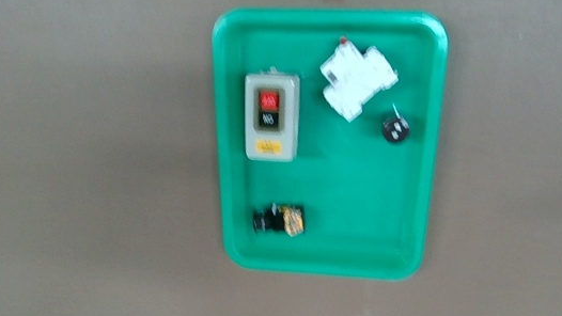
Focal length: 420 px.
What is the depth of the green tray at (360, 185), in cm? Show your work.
Actual span ≈ 33.0 cm
Edge pixels: (325, 273), (330, 10)
Span in the image = √((330 - 325)² + (273 - 10)²) = 263 px
Depth = focal length · actual span / span in the image = 420 · 33.0 / 263 = 52.7 cm
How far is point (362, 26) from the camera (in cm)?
45.4
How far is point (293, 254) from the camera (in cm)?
57.4
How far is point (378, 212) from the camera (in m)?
0.547
